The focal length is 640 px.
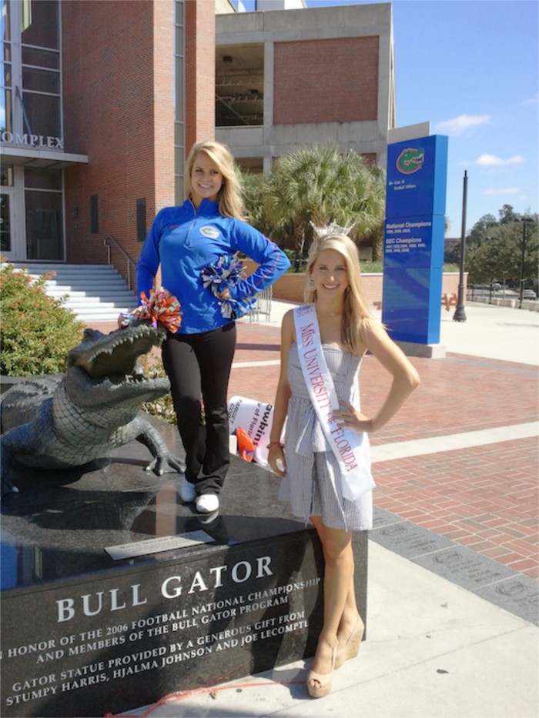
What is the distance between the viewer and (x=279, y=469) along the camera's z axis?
289 cm

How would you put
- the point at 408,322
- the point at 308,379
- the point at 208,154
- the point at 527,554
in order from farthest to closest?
the point at 408,322 → the point at 527,554 → the point at 208,154 → the point at 308,379

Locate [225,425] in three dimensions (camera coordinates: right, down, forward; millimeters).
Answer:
(-221, 340, 3260)

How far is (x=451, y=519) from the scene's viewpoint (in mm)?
4742

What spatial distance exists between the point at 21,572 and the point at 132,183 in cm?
2066

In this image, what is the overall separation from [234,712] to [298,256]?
88.7ft

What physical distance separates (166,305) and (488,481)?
3.99 meters

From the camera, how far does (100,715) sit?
257 cm

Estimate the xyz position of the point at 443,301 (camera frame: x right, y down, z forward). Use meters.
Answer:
(8.15, -2.70, 30.00)

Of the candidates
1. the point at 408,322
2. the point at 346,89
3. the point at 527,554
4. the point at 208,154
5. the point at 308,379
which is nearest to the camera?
the point at 308,379

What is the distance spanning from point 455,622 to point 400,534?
1134mm

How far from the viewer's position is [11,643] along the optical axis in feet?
7.79

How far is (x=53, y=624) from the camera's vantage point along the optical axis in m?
2.43

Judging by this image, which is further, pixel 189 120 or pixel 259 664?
pixel 189 120

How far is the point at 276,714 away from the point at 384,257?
1258 cm

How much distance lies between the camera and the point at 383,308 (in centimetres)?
1422

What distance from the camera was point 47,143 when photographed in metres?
25.1

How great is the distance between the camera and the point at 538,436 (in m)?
7.23

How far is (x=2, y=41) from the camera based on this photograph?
965 inches

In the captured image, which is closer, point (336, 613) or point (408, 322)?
point (336, 613)

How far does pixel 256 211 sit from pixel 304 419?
2867 centimetres

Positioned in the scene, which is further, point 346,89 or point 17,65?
point 346,89

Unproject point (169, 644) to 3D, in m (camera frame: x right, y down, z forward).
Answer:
(-0.42, 1.20, 2.69)
